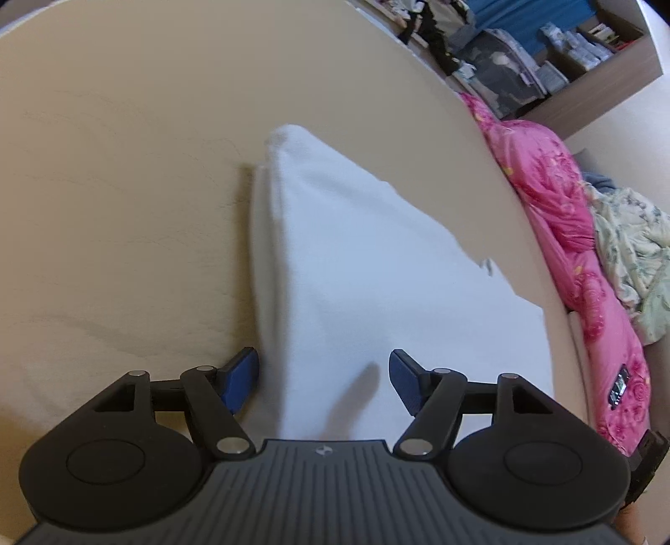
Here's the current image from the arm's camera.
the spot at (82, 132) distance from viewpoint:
146 mm
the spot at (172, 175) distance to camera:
180 mm
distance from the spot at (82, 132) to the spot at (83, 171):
38 mm
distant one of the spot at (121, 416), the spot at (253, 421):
the spot at (253, 421)
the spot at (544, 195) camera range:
963 mm
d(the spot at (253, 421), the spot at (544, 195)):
1270 mm
